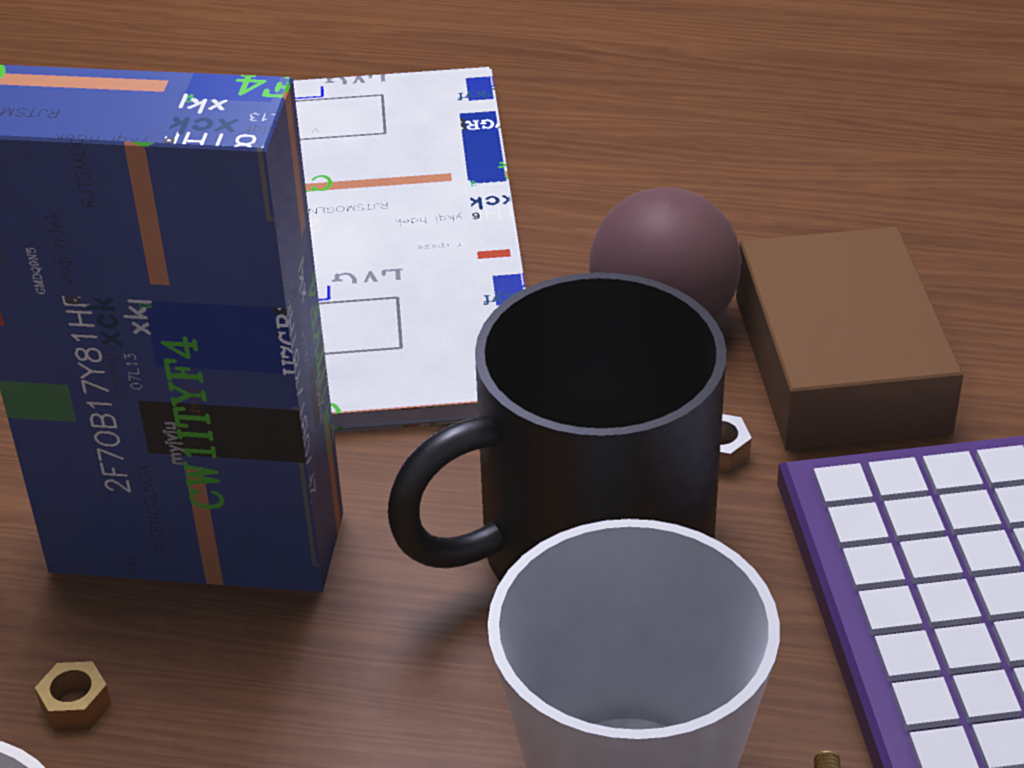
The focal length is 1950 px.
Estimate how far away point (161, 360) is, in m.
0.584
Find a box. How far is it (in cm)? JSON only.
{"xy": [165, 327], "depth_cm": 57.5}
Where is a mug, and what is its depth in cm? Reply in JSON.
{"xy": [583, 380], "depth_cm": 66.3}
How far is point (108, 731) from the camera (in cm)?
60.4
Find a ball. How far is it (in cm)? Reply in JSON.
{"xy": [671, 245], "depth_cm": 70.0}
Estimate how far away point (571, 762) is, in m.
0.521
